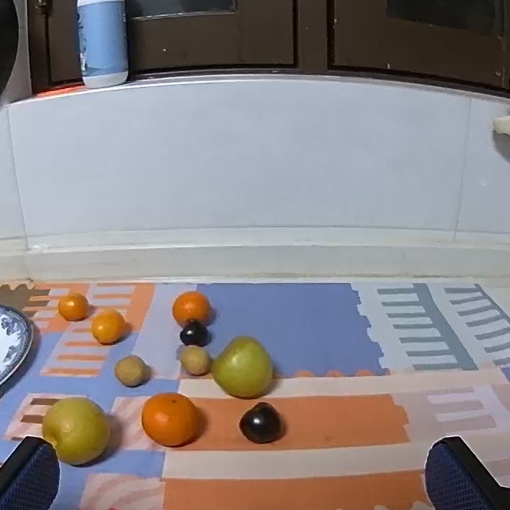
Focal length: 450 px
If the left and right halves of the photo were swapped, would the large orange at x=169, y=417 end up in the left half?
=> no
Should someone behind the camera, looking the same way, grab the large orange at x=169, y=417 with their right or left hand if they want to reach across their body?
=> right
